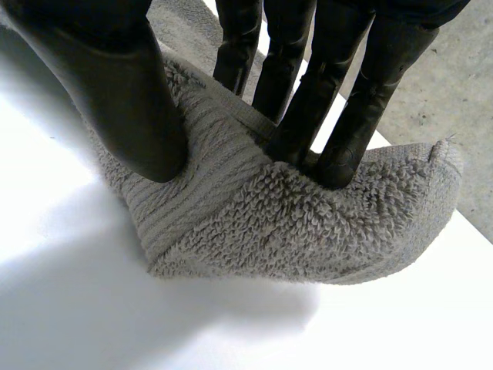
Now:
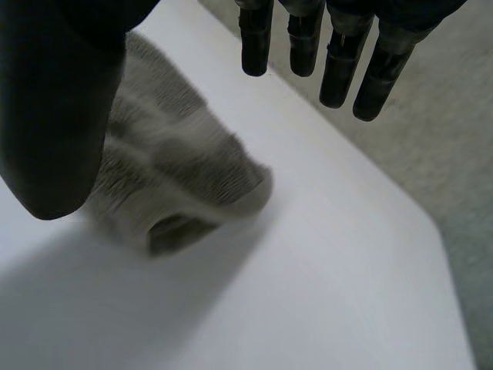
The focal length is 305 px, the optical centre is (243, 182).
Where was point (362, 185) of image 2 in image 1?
out of view
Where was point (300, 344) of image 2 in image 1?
out of view
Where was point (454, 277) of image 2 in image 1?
out of view
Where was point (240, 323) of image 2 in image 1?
out of view
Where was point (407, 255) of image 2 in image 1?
out of view
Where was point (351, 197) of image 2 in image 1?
out of view
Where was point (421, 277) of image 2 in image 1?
out of view
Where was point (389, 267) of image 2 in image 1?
out of view
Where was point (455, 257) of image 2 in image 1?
out of view
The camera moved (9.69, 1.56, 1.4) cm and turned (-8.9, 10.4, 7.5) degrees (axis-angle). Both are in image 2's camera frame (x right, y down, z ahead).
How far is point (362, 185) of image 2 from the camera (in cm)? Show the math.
Same point in image 1: out of view, so can't triangulate
Depth ≈ 47.7 cm
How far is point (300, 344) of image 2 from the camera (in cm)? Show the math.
Same point in image 1: out of view, so can't triangulate
Depth ≈ 21.0 cm
